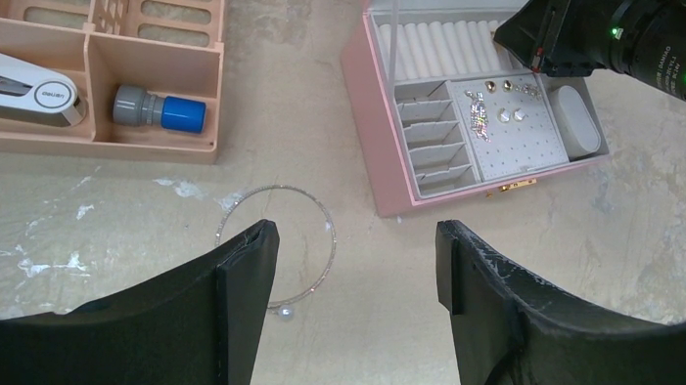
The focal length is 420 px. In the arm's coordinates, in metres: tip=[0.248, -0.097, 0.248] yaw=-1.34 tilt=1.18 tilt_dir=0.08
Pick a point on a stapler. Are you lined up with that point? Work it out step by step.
Stapler: pixel (17, 91)
Going straight down, the gripper lands at: (277, 269)
Offset right in the picture ~ -0.188 m
Offset up in the picture ~ 0.108 m
Picture right, in the arm's axes = (cos(yaw), sin(yaw)) = (cos(-1.34), sin(-1.34)) = (0.229, -0.973)
Picture up, in the arm's axes = (-sin(yaw), cos(yaw)) = (0.973, 0.229)
Move = offset right * picture right + offset up * picture up = -0.188 * (0.229, -0.973) + 0.108 * (0.973, 0.229) = (0.062, 0.208) m
Goal = tip + move = (0.248, -0.097) + (0.062, 0.208) = (0.310, 0.111) m
Distance to move = sqrt(0.062**2 + 0.208**2) = 0.217 m
Lined up (within 0.02 m)? 0.217 >= 0.02, so no
